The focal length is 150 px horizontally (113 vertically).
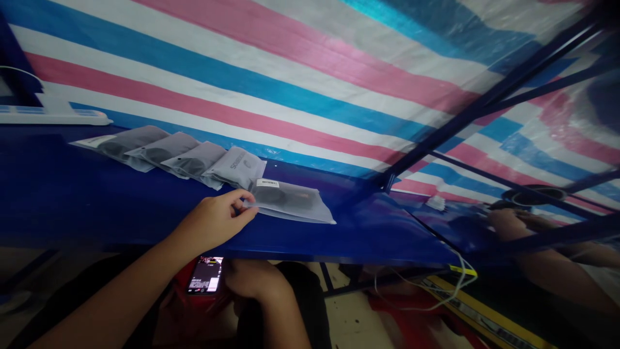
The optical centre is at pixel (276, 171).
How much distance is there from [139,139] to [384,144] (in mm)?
752

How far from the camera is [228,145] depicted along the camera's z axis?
1.773 feet

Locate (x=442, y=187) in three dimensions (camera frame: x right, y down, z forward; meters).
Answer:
(0.831, 0.109, 0.756)

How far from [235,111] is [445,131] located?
67.1 centimetres

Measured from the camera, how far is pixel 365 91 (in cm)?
42.7

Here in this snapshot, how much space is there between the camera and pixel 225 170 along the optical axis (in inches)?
12.57

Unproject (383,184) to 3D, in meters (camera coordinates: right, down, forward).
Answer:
(0.459, 0.072, 0.643)

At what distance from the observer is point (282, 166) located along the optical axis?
0.661m

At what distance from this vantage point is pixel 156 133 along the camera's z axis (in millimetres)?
375

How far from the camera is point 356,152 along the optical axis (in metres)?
0.566

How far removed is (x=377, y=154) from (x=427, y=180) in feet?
1.331

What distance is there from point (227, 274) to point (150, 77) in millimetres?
639

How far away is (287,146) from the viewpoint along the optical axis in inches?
22.24

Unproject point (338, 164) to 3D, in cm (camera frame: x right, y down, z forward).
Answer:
(26.2, -3.8, 62.6)

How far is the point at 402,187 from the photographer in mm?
746

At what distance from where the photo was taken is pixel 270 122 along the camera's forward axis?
18.88 inches

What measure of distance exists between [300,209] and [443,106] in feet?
1.899

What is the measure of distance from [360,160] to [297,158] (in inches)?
9.90
